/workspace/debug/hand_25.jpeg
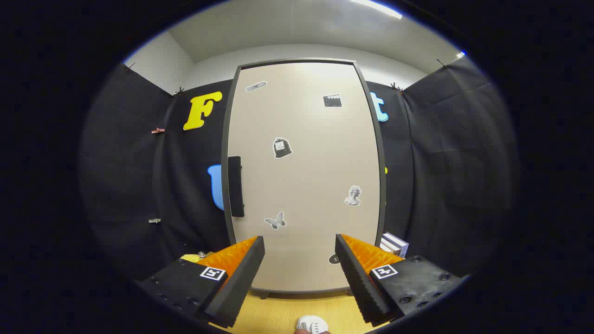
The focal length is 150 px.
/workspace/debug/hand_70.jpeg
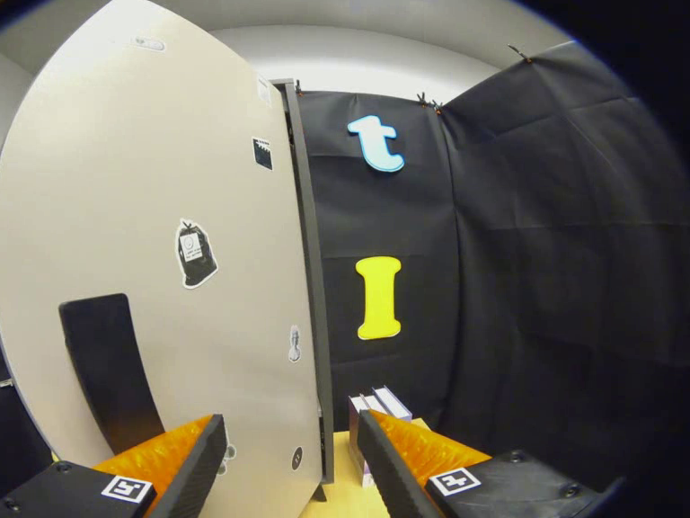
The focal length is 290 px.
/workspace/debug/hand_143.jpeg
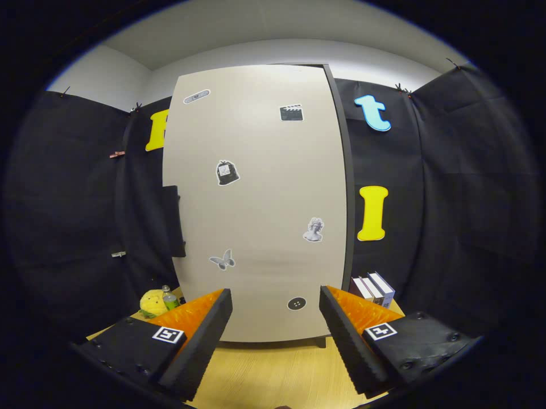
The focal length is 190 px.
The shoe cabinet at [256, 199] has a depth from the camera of 13.2 in.
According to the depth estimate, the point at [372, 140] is 30.2 in from the camera.
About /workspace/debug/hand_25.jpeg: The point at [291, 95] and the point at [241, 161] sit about 8.5 in from each other.
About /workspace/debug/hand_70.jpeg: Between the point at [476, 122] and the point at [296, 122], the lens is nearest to the point at [296, 122].
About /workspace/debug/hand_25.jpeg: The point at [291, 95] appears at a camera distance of 12.7 in.
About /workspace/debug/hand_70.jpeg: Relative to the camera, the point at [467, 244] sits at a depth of 38.6 in.
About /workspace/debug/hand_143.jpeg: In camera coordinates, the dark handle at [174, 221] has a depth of 12.8 in.
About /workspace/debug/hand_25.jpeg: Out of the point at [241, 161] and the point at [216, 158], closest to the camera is the point at [241, 161].
